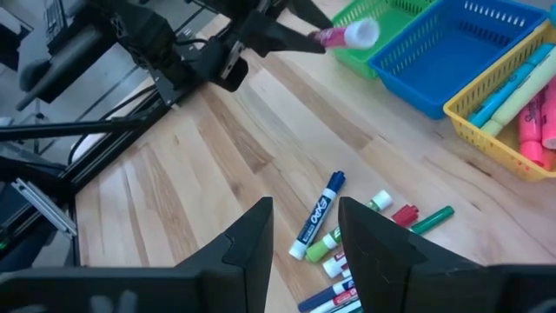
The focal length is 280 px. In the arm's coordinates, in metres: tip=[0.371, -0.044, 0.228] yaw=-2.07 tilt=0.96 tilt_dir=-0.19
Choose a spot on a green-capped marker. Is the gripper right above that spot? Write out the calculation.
Green-capped marker: pixel (429, 223)
Where the gripper would land: (381, 281)
Gap right in the image ≈ 0.060 m
Gap up in the image ≈ 0.052 m
Image right, in the arm's axes = (cos(yaw), sin(yaw)) = (cos(-2.07), sin(-2.07)) = (-0.479, -0.878)
Image up, in the arm's axes = (-sin(yaw), cos(yaw)) = (0.878, -0.479)
Move = gap right * image right + gap up * image up = 0.060 * (-0.479, -0.878) + 0.052 * (0.878, -0.479) = (0.017, -0.078) m
New position = tip + move = (0.371, -0.044) + (0.017, -0.078) = (0.388, -0.122) m
Length of the move = sqrt(0.017^2 + (-0.078)^2) = 0.080 m
Lined up (within 0.02 m)? 0.080 >= 0.02, so no
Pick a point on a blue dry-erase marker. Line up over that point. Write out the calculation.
Blue dry-erase marker: pixel (314, 223)
Where the gripper would land: (381, 281)
Gap right in the image ≈ -0.066 m
Gap up in the image ≈ 0.068 m
Image right, in the arm's axes = (cos(yaw), sin(yaw)) = (cos(-2.07), sin(-2.07)) = (-0.479, -0.878)
Image up, in the arm's axes = (-sin(yaw), cos(yaw)) = (0.878, -0.479)
Move = gap right * image right + gap up * image up = -0.066 * (-0.479, -0.878) + 0.068 * (0.878, -0.479) = (0.091, 0.025) m
New position = tip + move = (0.371, -0.044) + (0.091, 0.025) = (0.462, -0.019) m
Length of the move = sqrt(0.091^2 + 0.025^2) = 0.094 m
Lined up to begin with (within 0.02 m)? 0.094 >= 0.02, so no
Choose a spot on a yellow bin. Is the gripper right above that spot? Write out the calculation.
Yellow bin: pixel (500, 147)
Where the gripper would land: (381, 281)
Gap right in the image ≈ 0.132 m
Gap up in the image ≈ 0.102 m
Image right, in the arm's axes = (cos(yaw), sin(yaw)) = (cos(-2.07), sin(-2.07)) = (-0.479, -0.878)
Image up, in the arm's axes = (-sin(yaw), cos(yaw)) = (0.878, -0.479)
Move = gap right * image right + gap up * image up = 0.132 * (-0.479, -0.878) + 0.102 * (0.878, -0.479) = (0.026, -0.165) m
New position = tip + move = (0.371, -0.044) + (0.026, -0.165) = (0.397, -0.209) m
Length of the move = sqrt(0.026^2 + (-0.165)^2) = 0.167 m
Lined up (within 0.02 m)? 0.167 >= 0.02, so no
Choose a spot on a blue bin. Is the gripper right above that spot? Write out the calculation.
Blue bin: pixel (462, 34)
Where the gripper would land: (381, 281)
Gap right in the image ≈ 0.164 m
Gap up in the image ≈ 0.303 m
Image right, in the arm's axes = (cos(yaw), sin(yaw)) = (cos(-2.07), sin(-2.07)) = (-0.479, -0.878)
Image up, in the arm's axes = (-sin(yaw), cos(yaw)) = (0.878, -0.479)
Move = gap right * image right + gap up * image up = 0.164 * (-0.479, -0.878) + 0.303 * (0.878, -0.479) = (0.187, -0.289) m
New position = tip + move = (0.371, -0.044) + (0.187, -0.289) = (0.558, -0.333) m
Length of the move = sqrt(0.187^2 + (-0.289)^2) = 0.344 m
Lined up (within 0.02 m)? 0.344 >= 0.02, so no
